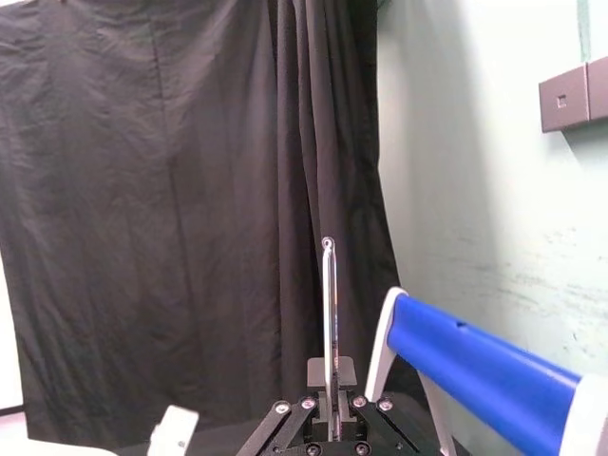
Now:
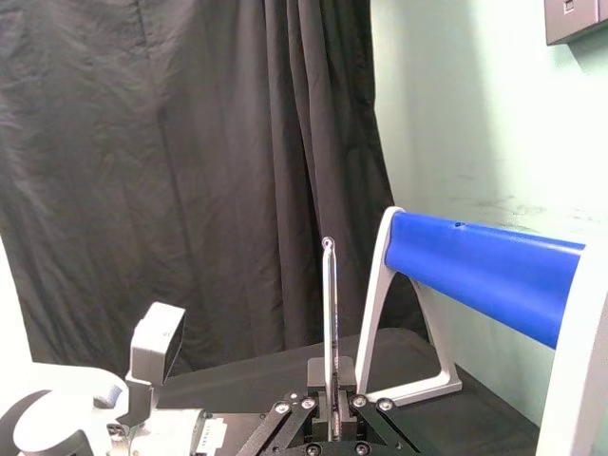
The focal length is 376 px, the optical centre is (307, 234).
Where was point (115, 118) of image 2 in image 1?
[126, 163]
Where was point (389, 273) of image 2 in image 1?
[392, 353]
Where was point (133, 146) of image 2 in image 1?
[142, 191]
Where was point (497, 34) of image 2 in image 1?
[496, 112]
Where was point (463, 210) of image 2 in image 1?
[463, 271]
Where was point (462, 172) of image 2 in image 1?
[461, 235]
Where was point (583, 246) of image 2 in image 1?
[579, 379]
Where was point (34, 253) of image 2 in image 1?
[35, 290]
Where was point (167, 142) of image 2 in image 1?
[175, 190]
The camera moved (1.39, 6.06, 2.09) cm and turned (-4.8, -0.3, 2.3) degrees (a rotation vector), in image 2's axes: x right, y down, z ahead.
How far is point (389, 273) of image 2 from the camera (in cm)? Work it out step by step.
In image 1: (392, 353)
Lens distortion: small
With the camera's turn undone = (392, 353) rotated by (4.8, 0.3, -2.3) degrees = (396, 316)
Disparity in y = 316 - 273 = 43 px
Pixels from centre = 316 - 234 = 82 px
Depth = (focal length · move down - pixels from centre · move ahead) / disparity = (376 · 6.06 - 82 · 2.09) / 43 = (2278.56 - 171.38) / 43 = 2107.18 / 43 = 49.0 cm
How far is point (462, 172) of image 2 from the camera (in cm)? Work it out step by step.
In image 1: (461, 235)
Lens distortion: small
With the camera's turn undone = (461, 235) rotated by (4.8, 0.3, -2.3) degrees = (463, 197)
Disparity in y = 197 - 172 = 25 px
Pixels from centre = 197 - 234 = -37 px
Depth = (focal length · move down - pixels from centre · move ahead) / disparity = (376 · 6.06 - (-37) · 2.09) / 25 = (2278.56 - (-77.33)) / 25 = 2355.89 / 25 = 94.2 cm
